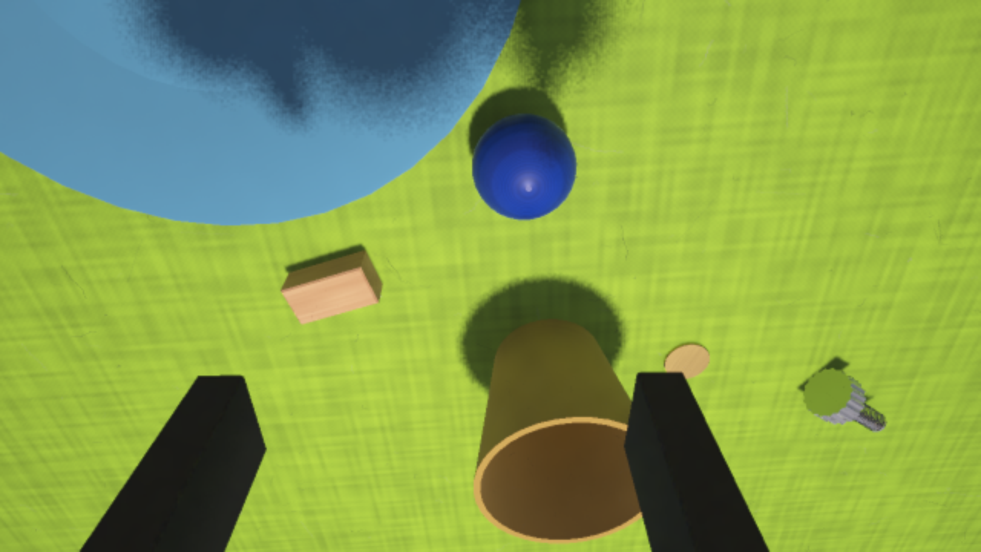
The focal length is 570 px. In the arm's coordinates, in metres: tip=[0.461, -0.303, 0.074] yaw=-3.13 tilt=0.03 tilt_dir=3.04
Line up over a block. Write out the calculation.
Block: at (333, 287)
Spot straight below the gripper: (454, 160)
Offset right in the picture: about -0.059 m
Offset up in the picture: about -0.054 m
Picture right, in the arm's axes = (cos(yaw), sin(yaw)) = (cos(-3.13), sin(-3.13)) = (-1.000, -0.012)
Picture up, in the arm's axes = (-sin(yaw), cos(yaw)) = (0.012, -1.000)
Move = offset right * picture right + offset up * picture up = -0.059 * (-1.000, -0.012) + (-0.054) * (0.012, -1.000) = (0.058, 0.055) m
Target = tip + move = (0.461, -0.303) + (0.058, 0.055) = (0.519, -0.248) m
Length of the move = sqrt(0.058^2 + 0.055^2) = 0.080 m
Already lined up (within 0.02 m)? 0.080 >= 0.02, so no
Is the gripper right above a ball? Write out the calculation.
Ball: at (524, 166)
Spot straight below the gripper: (454, 160)
Offset right in the picture: about 0.027 m
Offset up in the picture: about 0.013 m
Picture right, in the arm's axes = (cos(yaw), sin(yaw)) = (cos(-3.13), sin(-3.13)) = (-1.000, -0.012)
Picture up, in the arm's axes = (-sin(yaw), cos(yaw)) = (0.012, -1.000)
Move = offset right * picture right + offset up * picture up = 0.027 * (-1.000, -0.012) + 0.013 * (0.012, -1.000) = (-0.027, -0.013) m
Target = tip + move = (0.461, -0.303) + (-0.027, -0.013) = (0.434, -0.316) m
Length of the move = sqrt((-0.027)^2 + (-0.013)^2) = 0.030 m
Lined up (within 0.02 m)? 0.030 >= 0.02, so no
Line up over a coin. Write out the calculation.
Coin: at (687, 359)
Spot straight below the gripper: (454, 160)
Offset right in the picture: about 0.125 m
Offset up in the picture: about -0.118 m
Picture right, in the arm's axes = (cos(yaw), sin(yaw)) = (cos(-3.13), sin(-3.13)) = (-1.000, -0.012)
Picture up, in the arm's axes = (-sin(yaw), cos(yaw)) = (0.012, -1.000)
Move = offset right * picture right + offset up * picture up = 0.125 * (-1.000, -0.012) + (-0.118) * (0.012, -1.000) = (-0.126, 0.116) m
Target = tip + move = (0.461, -0.303) + (-0.126, 0.116) = (0.335, -0.187) m
Length of the move = sqrt((-0.126)^2 + 0.116^2) = 0.171 m
Already lined up (within 0.02 m)? 0.171 >= 0.02, so no
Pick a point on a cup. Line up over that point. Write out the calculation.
Cup: at (557, 460)
Spot straight below the gripper: (454, 160)
Offset right in the picture: about 0.048 m
Offset up in the picture: about -0.152 m
Picture right, in the arm's axes = (cos(yaw), sin(yaw)) = (cos(-3.13), sin(-3.13)) = (-1.000, -0.012)
Picture up, in the arm's axes = (-sin(yaw), cos(yaw)) = (0.012, -1.000)
Move = offset right * picture right + offset up * picture up = 0.048 * (-1.000, -0.012) + (-0.152) * (0.012, -1.000) = (-0.050, 0.151) m
Target = tip + move = (0.461, -0.303) + (-0.050, 0.151) = (0.411, -0.152) m
Length of the move = sqrt((-0.050)^2 + 0.151^2) = 0.159 m
Already lined up (within 0.02 m)? 0.159 >= 0.02, so no
